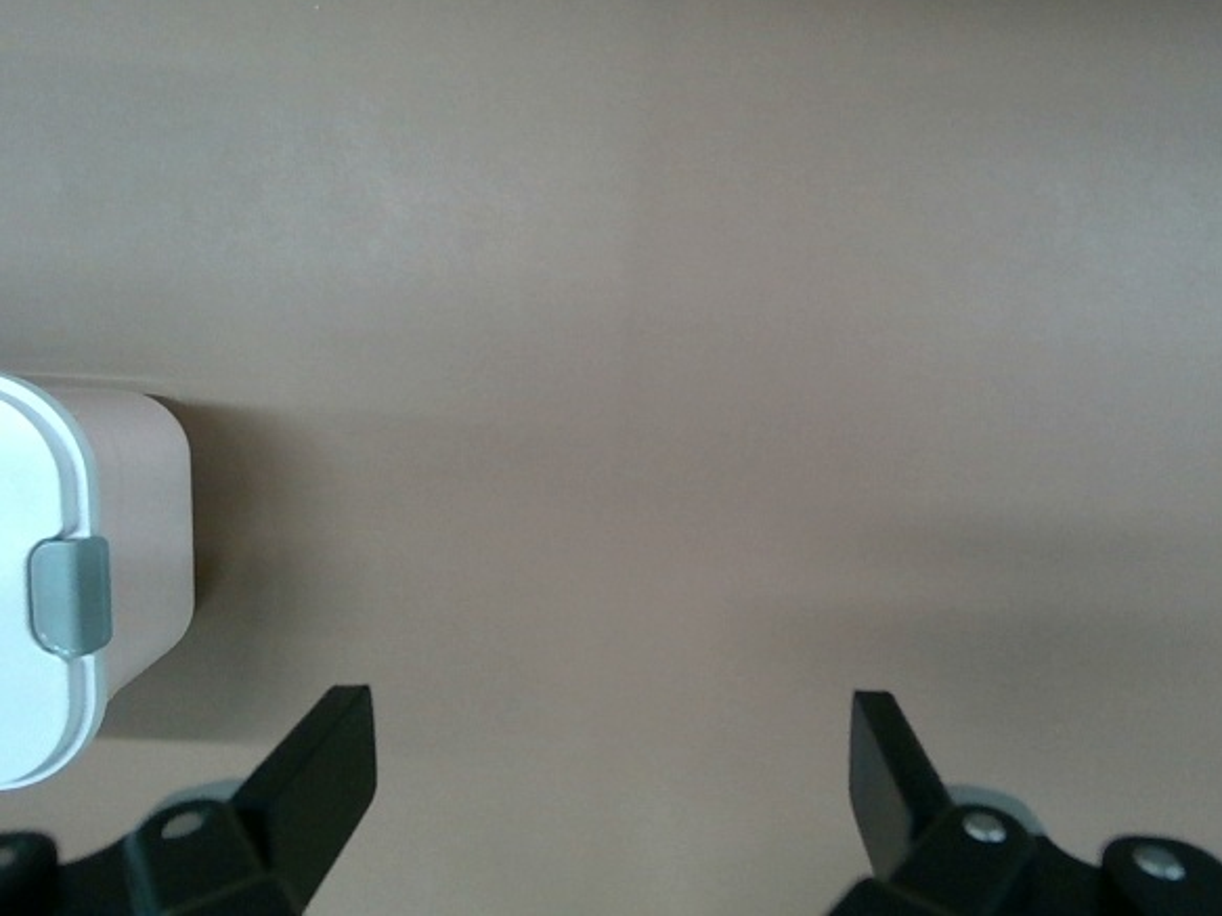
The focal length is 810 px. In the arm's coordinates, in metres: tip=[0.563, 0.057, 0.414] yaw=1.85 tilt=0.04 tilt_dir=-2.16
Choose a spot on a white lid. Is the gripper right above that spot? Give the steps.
White lid: at (53, 686)
Where the gripper would land: (671, 451)
Gap right in the picture: about -0.327 m
Gap up in the picture: about -0.101 m
Picture right, in the arm's axes = (cos(yaw), sin(yaw)) = (cos(1.85), sin(1.85)) = (-0.276, 0.961)
Picture up, in the arm's axes = (-sin(yaw), cos(yaw)) = (-0.961, -0.276)
Move = gap right * picture right + gap up * picture up = -0.327 * (-0.276, 0.961) + (-0.101) * (-0.961, -0.276) = (0.187, -0.286) m
New position = tip + move = (0.563, 0.057) + (0.187, -0.286) = (0.750, -0.229) m
Length of the move = sqrt(0.187^2 + (-0.286)^2) = 0.342 m
Lined up (within 0.02 m)? 0.342 >= 0.02, so no
